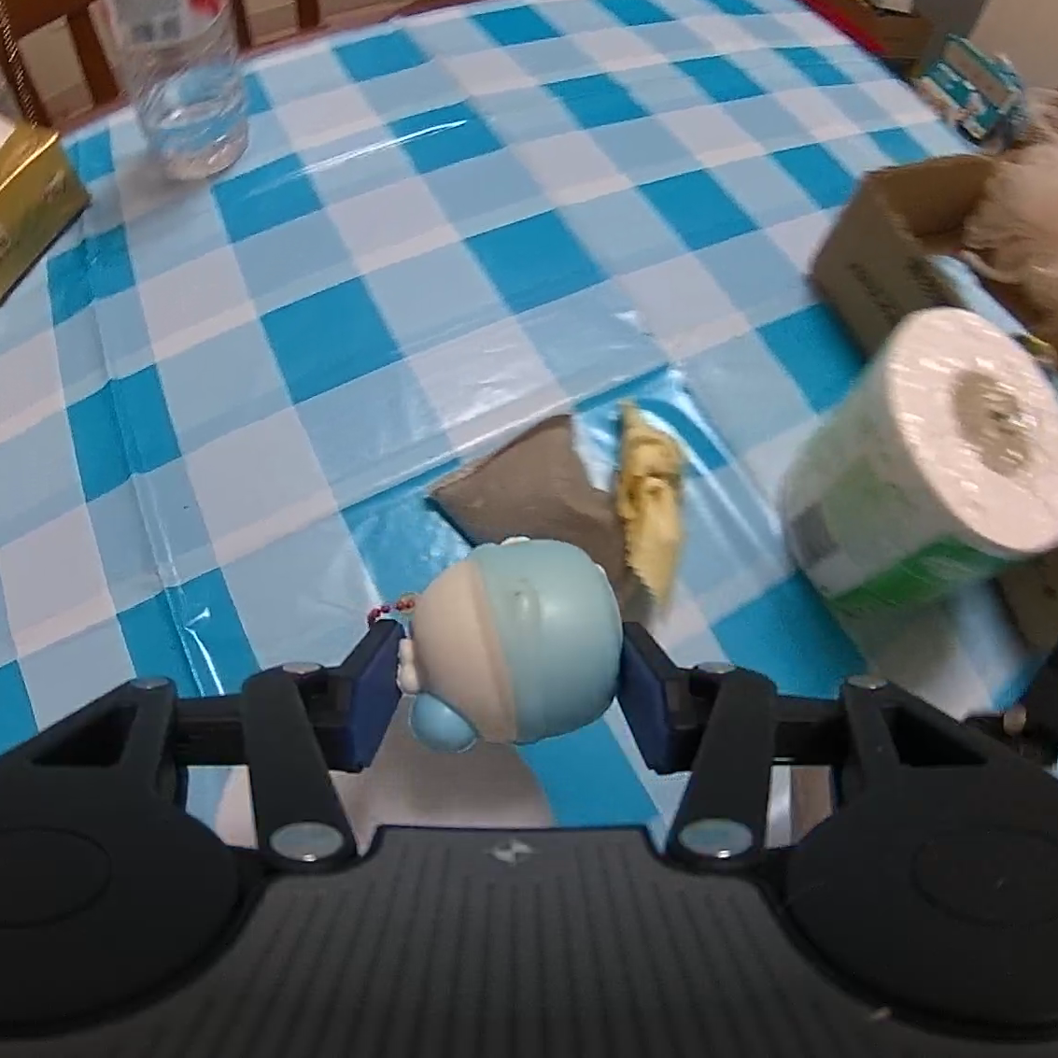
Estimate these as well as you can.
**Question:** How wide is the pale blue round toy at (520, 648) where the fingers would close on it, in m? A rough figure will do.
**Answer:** 0.04 m

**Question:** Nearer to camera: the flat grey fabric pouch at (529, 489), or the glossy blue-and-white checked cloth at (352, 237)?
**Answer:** the flat grey fabric pouch

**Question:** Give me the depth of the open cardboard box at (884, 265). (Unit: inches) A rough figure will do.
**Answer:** 12 in

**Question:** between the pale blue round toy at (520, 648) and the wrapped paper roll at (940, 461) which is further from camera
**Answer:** the wrapped paper roll

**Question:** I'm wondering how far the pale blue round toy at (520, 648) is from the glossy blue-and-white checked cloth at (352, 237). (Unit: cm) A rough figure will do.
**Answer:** 28 cm

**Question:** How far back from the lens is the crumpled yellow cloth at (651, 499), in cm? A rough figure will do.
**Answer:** 26 cm

